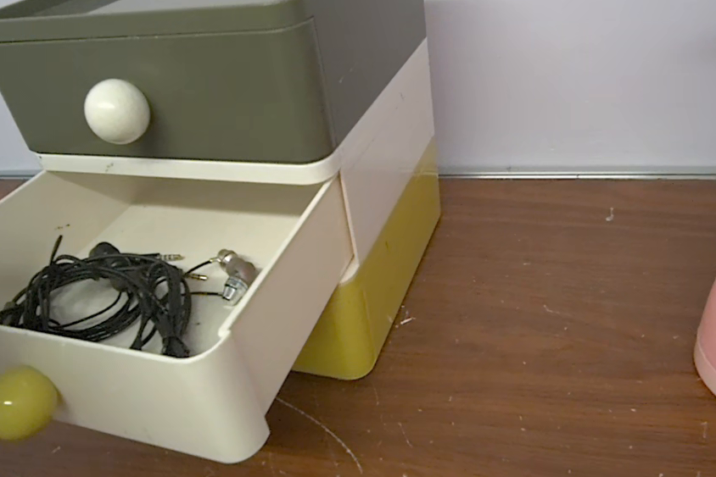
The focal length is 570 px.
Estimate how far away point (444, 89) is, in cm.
52.9
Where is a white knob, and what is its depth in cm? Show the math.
Location: (115, 104)
Edge pixels: (95, 133), (139, 89)
Apparent span = √((139 - 95)² + (133 - 89)²) = 62 px
Real span ≈ 2.9 cm
Distance = focal length × real span / apparent span = 570 × 2.9 / 62 = 26.7 cm
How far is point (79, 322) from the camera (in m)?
0.320
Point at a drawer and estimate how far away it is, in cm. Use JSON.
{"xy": [188, 404], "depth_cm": 22.8}
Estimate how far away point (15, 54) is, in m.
0.299
